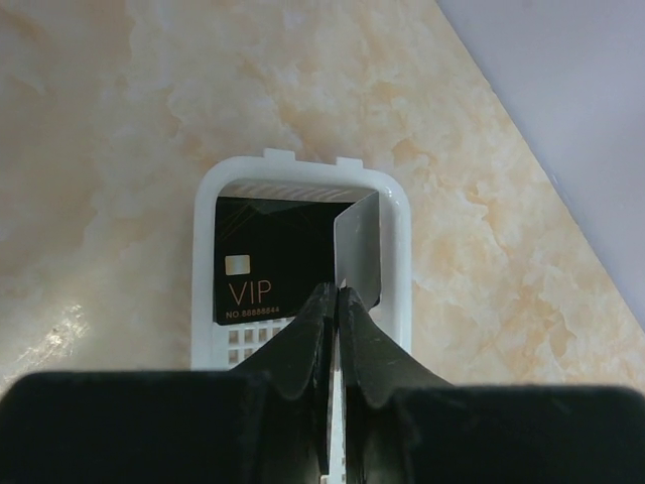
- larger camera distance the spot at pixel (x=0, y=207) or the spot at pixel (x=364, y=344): the spot at pixel (x=0, y=207)
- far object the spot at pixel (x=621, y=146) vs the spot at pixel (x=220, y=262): the spot at pixel (x=621, y=146)
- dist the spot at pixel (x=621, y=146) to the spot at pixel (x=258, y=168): 24.3cm
